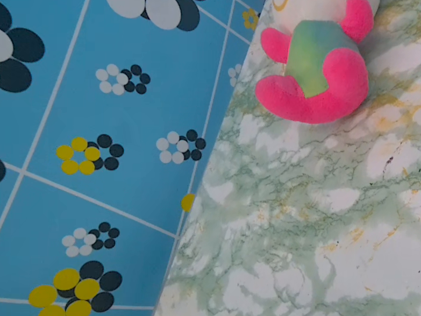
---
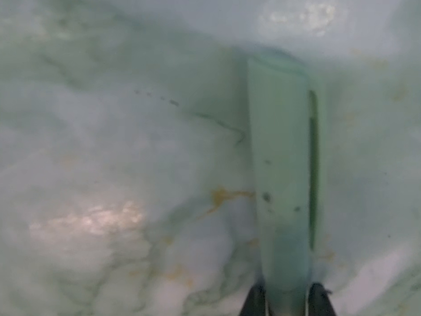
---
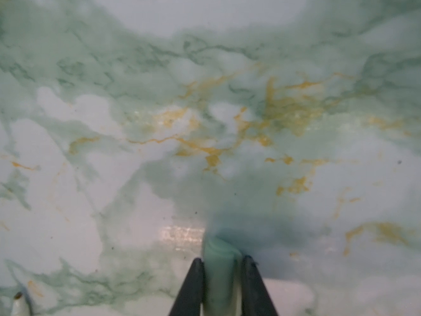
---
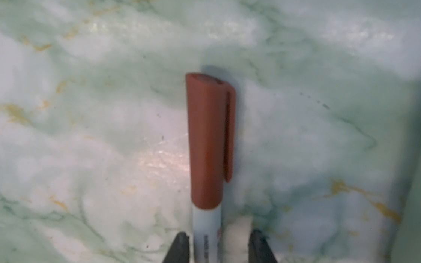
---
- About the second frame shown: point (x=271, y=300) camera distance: 93 mm
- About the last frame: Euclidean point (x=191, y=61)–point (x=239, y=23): 18 mm
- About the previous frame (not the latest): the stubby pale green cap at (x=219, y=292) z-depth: 88 mm
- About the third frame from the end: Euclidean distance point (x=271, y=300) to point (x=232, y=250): 20 mm
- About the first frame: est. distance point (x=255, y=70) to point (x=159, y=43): 145 mm
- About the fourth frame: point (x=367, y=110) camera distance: 71 mm
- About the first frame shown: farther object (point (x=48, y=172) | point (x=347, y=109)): Point (x=48, y=172)
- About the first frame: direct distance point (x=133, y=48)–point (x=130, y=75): 35 mm
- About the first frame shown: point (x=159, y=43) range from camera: 653 mm
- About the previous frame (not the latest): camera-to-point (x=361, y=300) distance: 90 mm
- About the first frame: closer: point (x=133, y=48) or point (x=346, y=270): Point (x=346, y=270)
